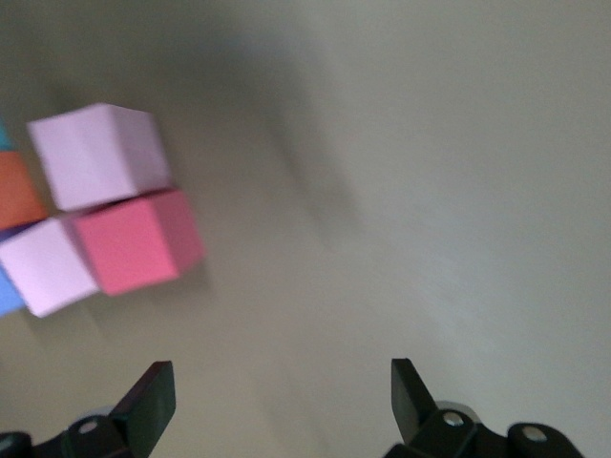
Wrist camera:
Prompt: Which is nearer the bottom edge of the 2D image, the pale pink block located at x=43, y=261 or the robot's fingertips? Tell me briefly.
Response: The robot's fingertips are nearer the bottom of the 2D image than the pale pink block located at x=43, y=261.

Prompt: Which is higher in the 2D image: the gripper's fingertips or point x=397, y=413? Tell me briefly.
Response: In the 2D image, the gripper's fingertips appear higher than point x=397, y=413.

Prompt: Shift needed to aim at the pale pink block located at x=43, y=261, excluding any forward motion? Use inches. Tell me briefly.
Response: The move is 7.1 inches left and 1.0 inches up.

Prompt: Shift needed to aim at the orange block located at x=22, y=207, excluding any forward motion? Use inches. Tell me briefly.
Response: The move is 8.9 inches left and 2.4 inches up.

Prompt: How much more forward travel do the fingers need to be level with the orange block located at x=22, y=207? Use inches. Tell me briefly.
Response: 5.9 inches ahead.

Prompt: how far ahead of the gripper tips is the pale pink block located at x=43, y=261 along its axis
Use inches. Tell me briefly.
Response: 4.2 inches or so.

